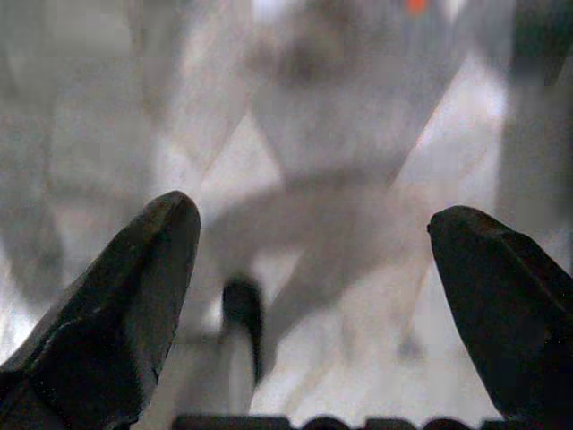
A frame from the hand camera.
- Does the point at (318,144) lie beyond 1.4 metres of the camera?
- No.
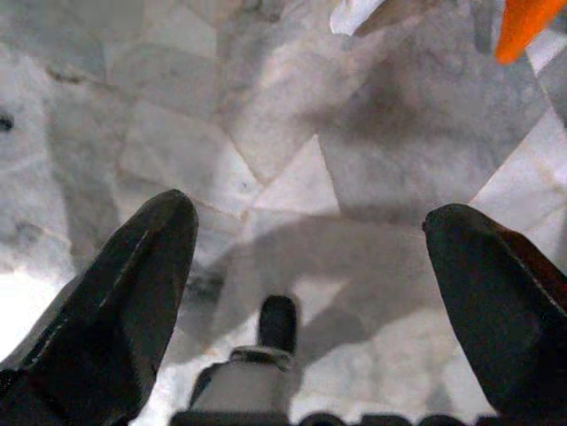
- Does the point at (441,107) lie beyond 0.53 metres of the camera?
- Yes.
